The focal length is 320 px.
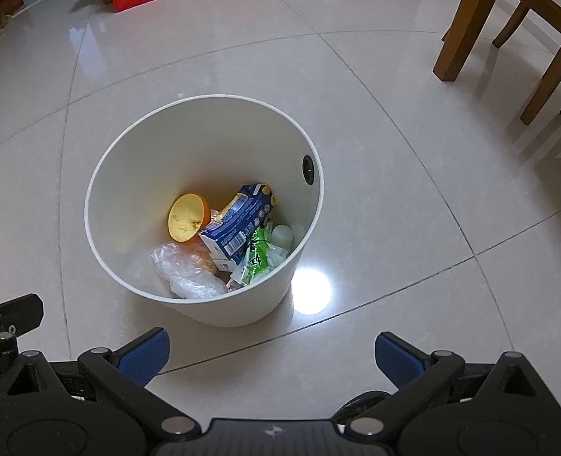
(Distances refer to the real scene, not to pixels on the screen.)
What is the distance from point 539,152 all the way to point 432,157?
1.298 ft

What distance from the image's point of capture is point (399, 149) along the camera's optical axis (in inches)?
24.52

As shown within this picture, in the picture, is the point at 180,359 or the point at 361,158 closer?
the point at 180,359

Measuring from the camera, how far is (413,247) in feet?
1.728

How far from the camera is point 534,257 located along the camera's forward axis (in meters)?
0.522

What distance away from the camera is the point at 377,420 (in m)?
0.056

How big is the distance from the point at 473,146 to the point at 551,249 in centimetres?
29.8

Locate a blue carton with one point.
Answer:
(237, 221)

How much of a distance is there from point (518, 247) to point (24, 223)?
41.18 inches

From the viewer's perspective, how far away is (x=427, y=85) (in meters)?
0.731

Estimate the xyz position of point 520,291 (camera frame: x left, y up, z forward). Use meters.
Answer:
(-0.463, -0.107, 0.485)

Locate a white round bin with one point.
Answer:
(207, 106)

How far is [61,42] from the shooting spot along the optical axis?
955 mm

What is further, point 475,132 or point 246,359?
point 475,132

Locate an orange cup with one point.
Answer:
(186,217)

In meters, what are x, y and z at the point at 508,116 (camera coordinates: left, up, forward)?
(-0.641, 0.341, 0.711)

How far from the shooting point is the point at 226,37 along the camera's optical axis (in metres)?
0.806

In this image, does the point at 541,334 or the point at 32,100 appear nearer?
the point at 541,334

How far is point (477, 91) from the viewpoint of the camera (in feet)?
2.462

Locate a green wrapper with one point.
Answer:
[256,260]

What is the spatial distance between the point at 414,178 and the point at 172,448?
630mm
